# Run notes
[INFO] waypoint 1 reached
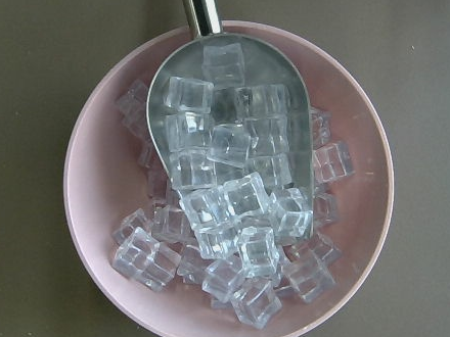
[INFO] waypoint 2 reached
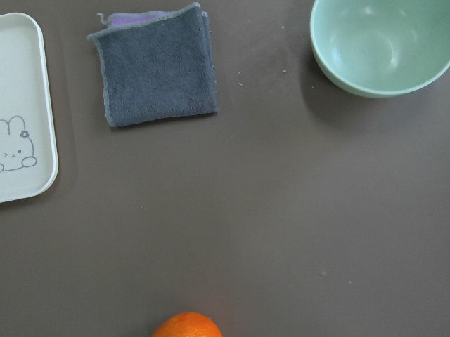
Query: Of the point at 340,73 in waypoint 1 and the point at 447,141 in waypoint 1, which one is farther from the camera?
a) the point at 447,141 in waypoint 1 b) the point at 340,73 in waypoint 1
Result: a)
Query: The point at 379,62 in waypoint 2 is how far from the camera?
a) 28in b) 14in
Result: b)
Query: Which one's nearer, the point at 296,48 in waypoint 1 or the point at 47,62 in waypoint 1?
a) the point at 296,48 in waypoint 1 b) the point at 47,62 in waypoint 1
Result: a)
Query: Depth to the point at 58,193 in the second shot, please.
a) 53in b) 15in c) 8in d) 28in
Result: b)
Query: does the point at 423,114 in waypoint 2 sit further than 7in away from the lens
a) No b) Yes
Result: b)
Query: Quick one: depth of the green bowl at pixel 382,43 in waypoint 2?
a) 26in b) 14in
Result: b)
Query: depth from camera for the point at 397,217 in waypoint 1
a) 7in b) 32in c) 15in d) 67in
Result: c)
